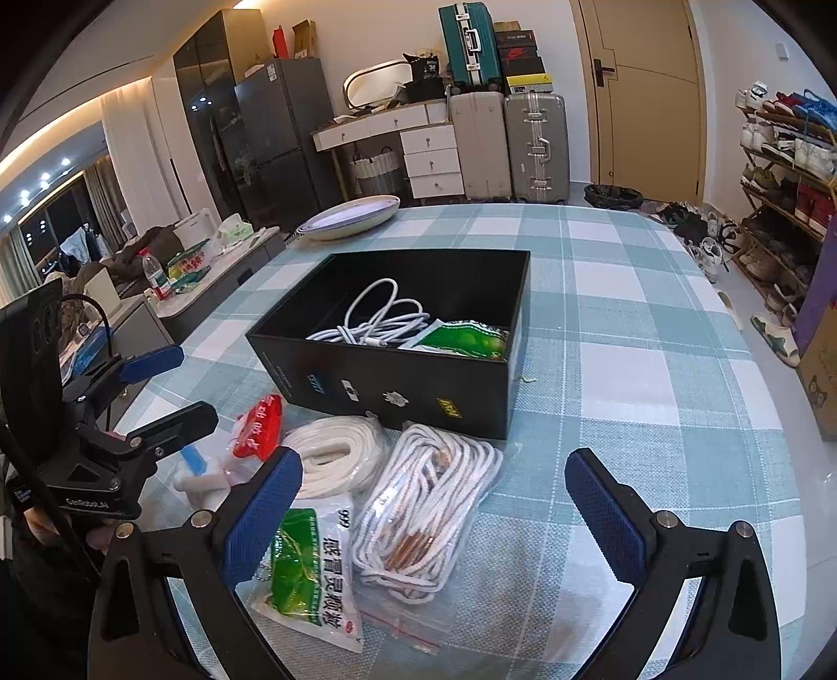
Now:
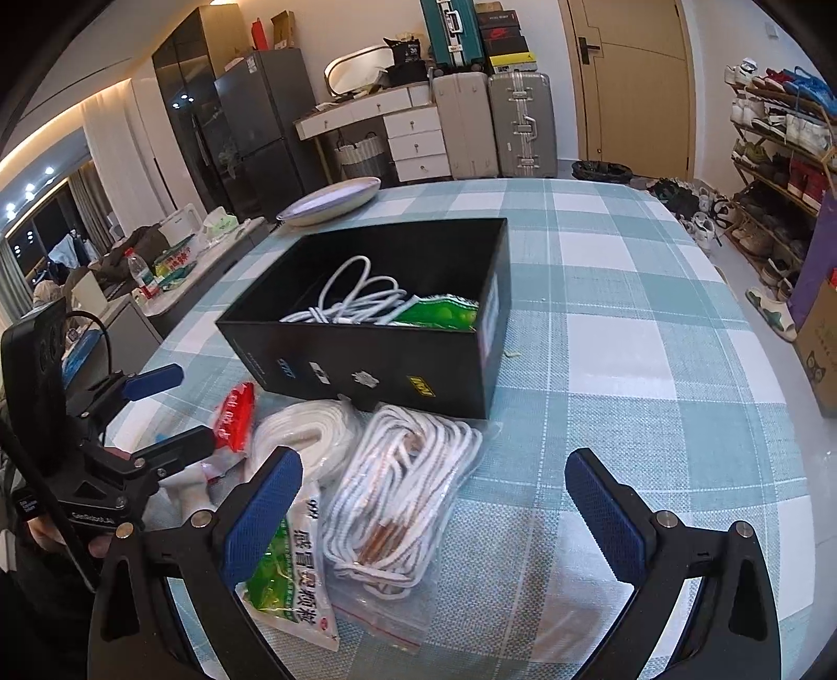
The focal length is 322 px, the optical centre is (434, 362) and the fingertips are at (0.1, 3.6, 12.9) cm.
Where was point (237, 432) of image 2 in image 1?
[266, 442]
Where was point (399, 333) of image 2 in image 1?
[429, 358]
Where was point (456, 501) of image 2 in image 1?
[477, 515]
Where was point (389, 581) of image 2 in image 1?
[416, 587]
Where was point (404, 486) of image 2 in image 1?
[431, 499]
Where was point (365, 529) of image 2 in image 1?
[392, 539]
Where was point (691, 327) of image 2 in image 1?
[695, 357]
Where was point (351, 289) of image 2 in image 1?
[377, 310]
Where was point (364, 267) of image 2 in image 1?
[392, 289]
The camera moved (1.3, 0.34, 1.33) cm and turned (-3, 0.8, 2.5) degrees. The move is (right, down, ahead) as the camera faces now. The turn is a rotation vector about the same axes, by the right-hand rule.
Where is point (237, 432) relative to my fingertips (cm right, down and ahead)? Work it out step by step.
Same point in image 1: (266, 442)
Lens distortion: too large to triangulate
Depth ≈ 16.0 cm
Right of the camera ≈ -11.5 cm
Down from the camera ≈ 4.1 cm
From the fingertips = (right, down, depth) − fingertips = (-11.5, 4.1, 16.0) − (0.1, 3.6, 12.9) = (-11.6, 0.5, 3.1) cm
Between the fingers? no
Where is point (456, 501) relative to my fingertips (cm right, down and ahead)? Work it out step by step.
Same point in image 1: (477, 515)
Lens distortion: too large to triangulate
Depth ≈ 15.0 cm
Right of the camera ≈ 1.1 cm
Down from the camera ≈ 7.0 cm
From the fingertips = (right, down, depth) − fingertips = (1.1, 7.0, 15.0) − (0.1, 3.6, 12.9) = (1.0, 3.4, 2.1) cm
Between the fingers? no
